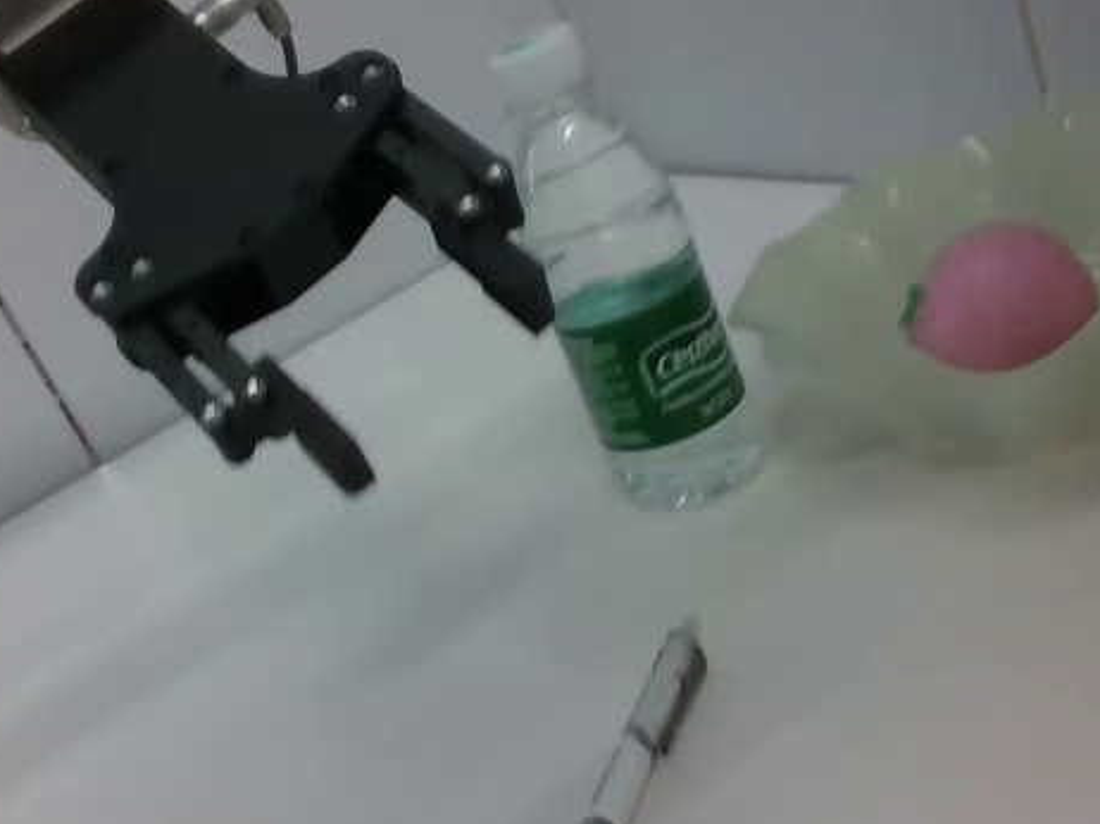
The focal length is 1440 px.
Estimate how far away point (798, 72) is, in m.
0.771
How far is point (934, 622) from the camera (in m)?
0.430
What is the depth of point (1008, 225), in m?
0.503
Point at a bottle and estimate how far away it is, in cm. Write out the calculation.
Location: (632, 303)
Edges: (532, 37), (705, 501)
Size in the image = √((705 - 532)² + (501 - 37)²) = 495 px
True size ≈ 18.2 cm
Distance = focal length · true size / size in the image = 1440 · 18.2 / 495 = 52.9 cm
